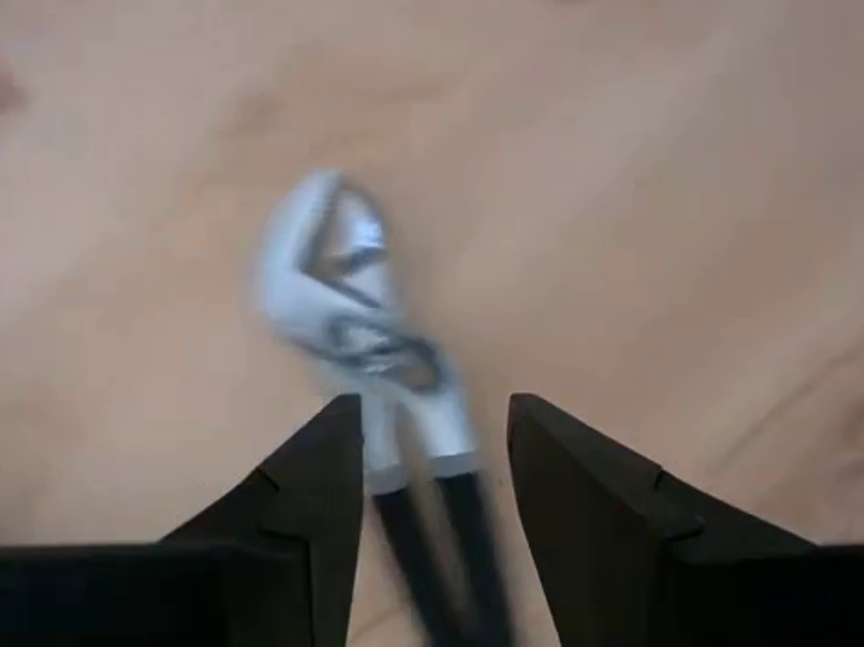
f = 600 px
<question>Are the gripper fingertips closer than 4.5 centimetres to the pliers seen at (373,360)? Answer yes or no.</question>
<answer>No</answer>
